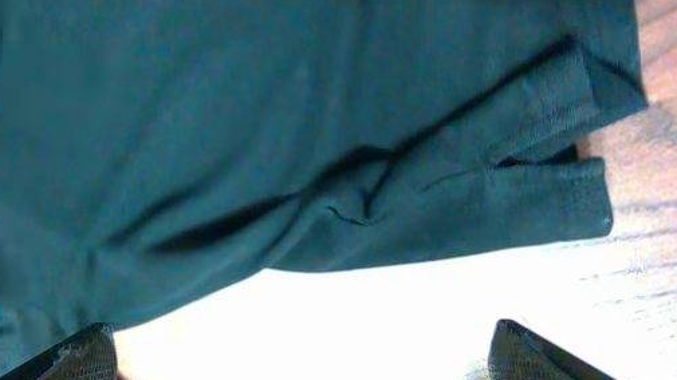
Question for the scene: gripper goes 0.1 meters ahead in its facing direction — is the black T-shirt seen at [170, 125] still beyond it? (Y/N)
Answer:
Y.
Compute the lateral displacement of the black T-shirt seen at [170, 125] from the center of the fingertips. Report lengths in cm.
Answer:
7.9 left
